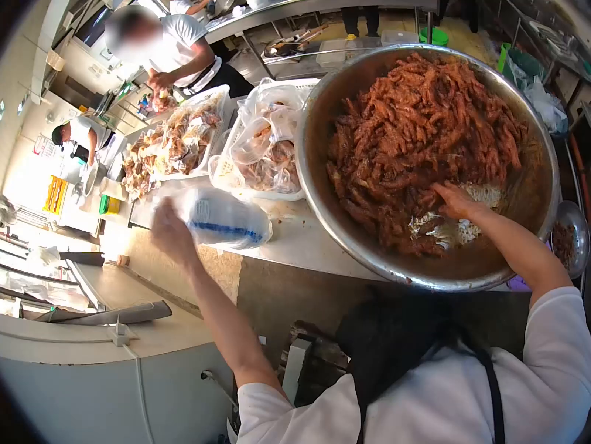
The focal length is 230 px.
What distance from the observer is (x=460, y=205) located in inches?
15.92

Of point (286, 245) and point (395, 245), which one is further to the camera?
point (286, 245)

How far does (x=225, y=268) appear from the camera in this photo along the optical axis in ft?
5.775

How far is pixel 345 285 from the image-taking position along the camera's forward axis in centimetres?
137.0

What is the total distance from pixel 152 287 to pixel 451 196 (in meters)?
2.561

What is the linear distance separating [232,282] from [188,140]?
123.1cm

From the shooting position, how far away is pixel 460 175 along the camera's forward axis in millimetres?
519

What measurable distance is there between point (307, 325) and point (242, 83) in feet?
4.900

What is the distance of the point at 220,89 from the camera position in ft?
2.704

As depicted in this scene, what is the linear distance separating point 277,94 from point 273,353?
1498 millimetres

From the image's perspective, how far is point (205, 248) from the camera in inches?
76.00

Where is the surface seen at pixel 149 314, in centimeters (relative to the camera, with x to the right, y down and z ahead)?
(-83.8, 52.4, 101.6)

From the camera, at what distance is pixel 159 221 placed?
36.1 cm

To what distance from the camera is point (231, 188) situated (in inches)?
25.76

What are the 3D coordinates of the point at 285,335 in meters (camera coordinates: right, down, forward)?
(-0.080, 0.763, 1.395)

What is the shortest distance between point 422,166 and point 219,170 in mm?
614

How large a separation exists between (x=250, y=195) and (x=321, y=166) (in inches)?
8.47

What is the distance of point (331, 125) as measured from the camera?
23.35 inches

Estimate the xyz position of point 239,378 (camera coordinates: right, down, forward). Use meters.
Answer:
(-0.106, 0.281, 0.327)
